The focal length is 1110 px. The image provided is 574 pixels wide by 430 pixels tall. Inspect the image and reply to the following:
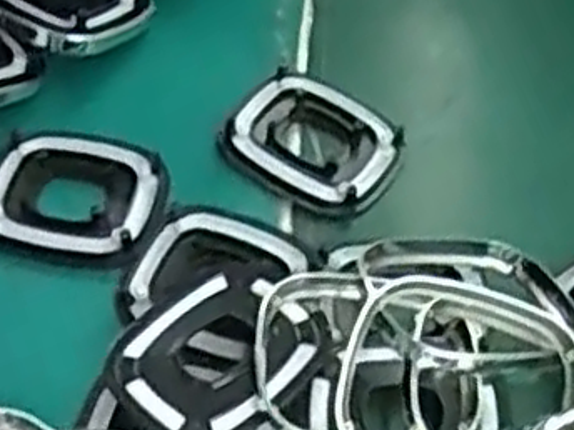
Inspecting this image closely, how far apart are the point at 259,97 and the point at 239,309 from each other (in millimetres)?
167

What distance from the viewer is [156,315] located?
23.95 inches

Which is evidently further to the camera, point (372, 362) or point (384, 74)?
point (384, 74)

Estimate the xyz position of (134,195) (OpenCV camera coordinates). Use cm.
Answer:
(-9.3, -1.2, 68.1)

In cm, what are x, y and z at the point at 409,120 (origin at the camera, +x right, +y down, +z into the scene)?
(10.0, -7.7, 89.8)

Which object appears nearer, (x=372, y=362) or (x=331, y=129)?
(x=372, y=362)

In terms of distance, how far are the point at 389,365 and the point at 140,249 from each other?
0.16 metres

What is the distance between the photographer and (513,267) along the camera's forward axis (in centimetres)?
62.9

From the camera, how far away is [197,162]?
0.71 metres

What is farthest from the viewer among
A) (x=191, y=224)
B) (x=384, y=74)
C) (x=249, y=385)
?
(x=384, y=74)

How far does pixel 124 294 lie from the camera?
2.081 feet

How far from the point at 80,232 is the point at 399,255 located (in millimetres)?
191

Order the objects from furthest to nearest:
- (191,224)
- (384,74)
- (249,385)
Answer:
1. (384,74)
2. (191,224)
3. (249,385)

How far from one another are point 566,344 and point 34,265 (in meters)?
0.32

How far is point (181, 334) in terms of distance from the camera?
0.60m

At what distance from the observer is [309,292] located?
1.974 feet

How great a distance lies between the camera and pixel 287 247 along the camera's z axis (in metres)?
0.64

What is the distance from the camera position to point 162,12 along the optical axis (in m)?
0.76

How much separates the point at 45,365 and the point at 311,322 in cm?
17.8

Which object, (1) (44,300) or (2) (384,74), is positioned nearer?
(1) (44,300)

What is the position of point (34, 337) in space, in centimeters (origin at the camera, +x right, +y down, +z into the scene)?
(-15.0, 7.3, 66.4)

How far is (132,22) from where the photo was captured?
0.74 meters

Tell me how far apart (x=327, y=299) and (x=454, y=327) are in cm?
7.2
